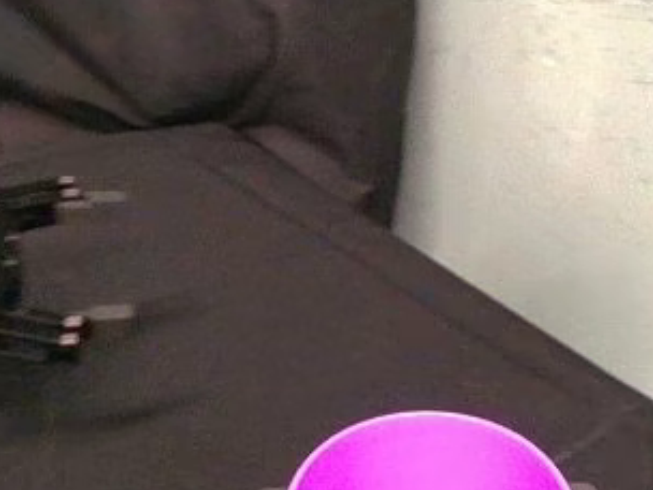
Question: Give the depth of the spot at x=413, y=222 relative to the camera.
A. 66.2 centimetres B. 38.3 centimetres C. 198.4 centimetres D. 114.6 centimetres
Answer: D.

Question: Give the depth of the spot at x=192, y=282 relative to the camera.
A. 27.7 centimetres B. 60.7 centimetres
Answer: B.

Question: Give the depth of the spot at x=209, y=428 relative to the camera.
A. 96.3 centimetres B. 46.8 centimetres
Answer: B.

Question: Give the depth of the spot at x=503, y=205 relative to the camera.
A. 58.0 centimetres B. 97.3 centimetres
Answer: B.

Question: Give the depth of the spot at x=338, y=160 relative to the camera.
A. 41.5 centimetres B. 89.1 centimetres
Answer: B.

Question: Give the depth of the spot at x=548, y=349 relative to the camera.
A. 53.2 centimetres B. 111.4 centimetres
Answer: A.

